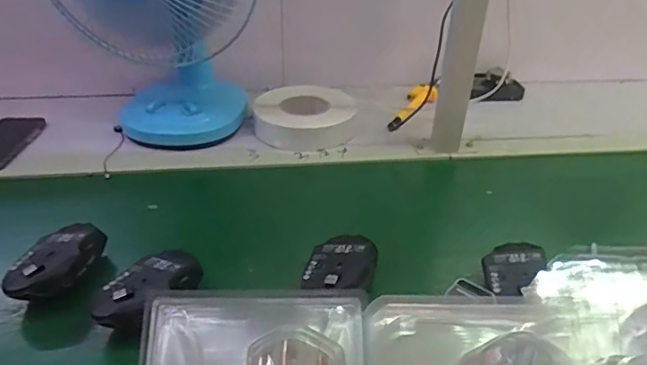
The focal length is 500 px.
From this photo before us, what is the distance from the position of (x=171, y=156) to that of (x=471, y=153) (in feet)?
1.547

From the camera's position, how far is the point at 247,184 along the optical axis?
72.3 cm

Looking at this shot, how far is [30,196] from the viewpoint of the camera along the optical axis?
0.710 m

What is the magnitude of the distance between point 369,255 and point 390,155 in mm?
270

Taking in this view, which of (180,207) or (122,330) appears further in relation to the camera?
(180,207)

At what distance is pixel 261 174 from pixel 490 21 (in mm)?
486

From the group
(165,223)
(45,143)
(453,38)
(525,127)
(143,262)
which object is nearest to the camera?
(143,262)

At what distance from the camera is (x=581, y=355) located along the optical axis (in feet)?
1.223

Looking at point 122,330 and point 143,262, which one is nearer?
point 122,330

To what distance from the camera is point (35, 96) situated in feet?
3.214

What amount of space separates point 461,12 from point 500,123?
0.266 metres

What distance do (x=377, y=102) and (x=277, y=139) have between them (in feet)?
0.707

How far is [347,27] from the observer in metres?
1.121

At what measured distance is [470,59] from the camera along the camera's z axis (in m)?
0.730

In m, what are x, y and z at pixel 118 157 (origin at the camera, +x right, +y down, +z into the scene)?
(-0.312, -0.039, 0.761)

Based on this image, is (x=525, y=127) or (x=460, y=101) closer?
(x=460, y=101)

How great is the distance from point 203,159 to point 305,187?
6.68 inches

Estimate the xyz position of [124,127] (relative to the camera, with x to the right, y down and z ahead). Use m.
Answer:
(-0.322, -0.089, 0.811)

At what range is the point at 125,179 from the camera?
0.727 m

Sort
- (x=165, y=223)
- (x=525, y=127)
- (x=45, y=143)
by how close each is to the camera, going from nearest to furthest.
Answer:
1. (x=165, y=223)
2. (x=45, y=143)
3. (x=525, y=127)

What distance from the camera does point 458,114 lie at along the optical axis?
2.545 feet

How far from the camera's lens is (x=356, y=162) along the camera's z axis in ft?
2.521

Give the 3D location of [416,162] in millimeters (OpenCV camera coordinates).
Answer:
(145, -31, 775)
